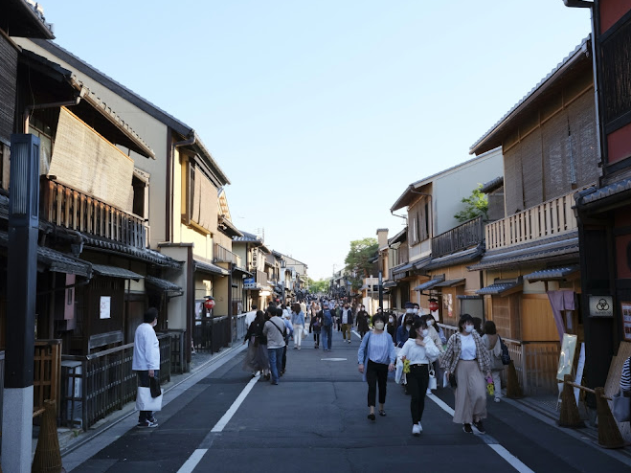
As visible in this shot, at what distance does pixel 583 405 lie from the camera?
1065 cm

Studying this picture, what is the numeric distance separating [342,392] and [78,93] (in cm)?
794

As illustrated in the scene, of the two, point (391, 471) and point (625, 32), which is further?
point (625, 32)

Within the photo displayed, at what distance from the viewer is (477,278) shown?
2027 centimetres

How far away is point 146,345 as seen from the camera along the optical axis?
30.5 ft

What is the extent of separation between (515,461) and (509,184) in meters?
12.3

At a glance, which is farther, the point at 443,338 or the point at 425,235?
the point at 425,235

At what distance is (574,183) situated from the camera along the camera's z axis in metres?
13.5

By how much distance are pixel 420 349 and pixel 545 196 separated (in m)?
7.80

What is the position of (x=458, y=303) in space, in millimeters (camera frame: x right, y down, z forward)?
(5411, 2526, 22846)

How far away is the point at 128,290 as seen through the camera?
585 inches

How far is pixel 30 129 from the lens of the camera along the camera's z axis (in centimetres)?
1069

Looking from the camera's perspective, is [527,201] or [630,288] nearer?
[630,288]

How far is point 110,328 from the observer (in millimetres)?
13745

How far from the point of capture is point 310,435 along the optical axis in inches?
342

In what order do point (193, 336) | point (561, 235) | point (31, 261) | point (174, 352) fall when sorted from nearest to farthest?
point (31, 261)
point (561, 235)
point (174, 352)
point (193, 336)

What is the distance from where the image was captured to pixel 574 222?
1271 centimetres

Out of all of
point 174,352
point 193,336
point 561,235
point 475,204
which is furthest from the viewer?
point 475,204

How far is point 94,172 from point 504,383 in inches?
389

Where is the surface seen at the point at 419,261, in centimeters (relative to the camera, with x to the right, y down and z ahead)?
(532, 130, 3069)

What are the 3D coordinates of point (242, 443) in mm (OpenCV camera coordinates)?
(-988, 2813, 8132)

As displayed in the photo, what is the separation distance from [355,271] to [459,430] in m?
62.5

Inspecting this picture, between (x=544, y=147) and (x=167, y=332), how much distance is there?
1096 cm
